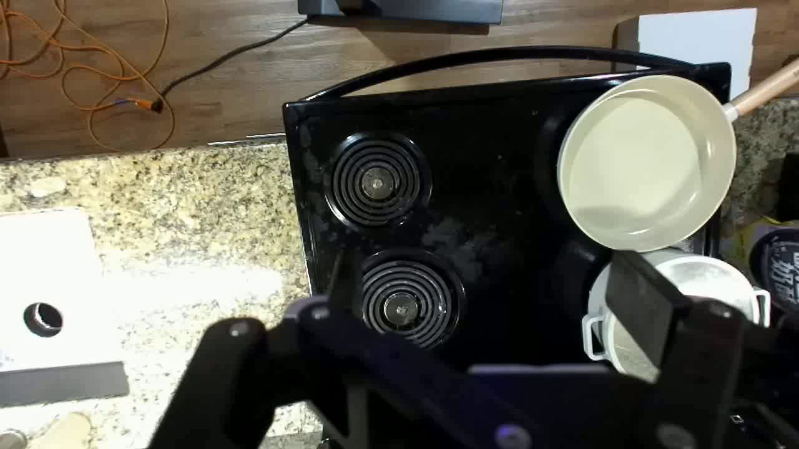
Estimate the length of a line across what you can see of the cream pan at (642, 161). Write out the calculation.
Actual span ≈ 26.6 cm
Edge pixels: (673, 75), (690, 234)
Span in the image = √((690 - 673)² + (234 - 75)²) = 160 px
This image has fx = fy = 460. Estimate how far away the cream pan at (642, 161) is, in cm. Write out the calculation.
Distance from the camera = focal length × actual span / span in the image = 460 × 26.6 / 160 = 76.5 cm
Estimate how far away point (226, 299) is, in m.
0.860
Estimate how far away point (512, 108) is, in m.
0.770
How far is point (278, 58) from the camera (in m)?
1.558
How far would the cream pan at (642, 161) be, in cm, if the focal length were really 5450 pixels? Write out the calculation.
Distance from the camera = focal length × actual span / span in the image = 5450 × 26.6 / 160 = 906.1 cm
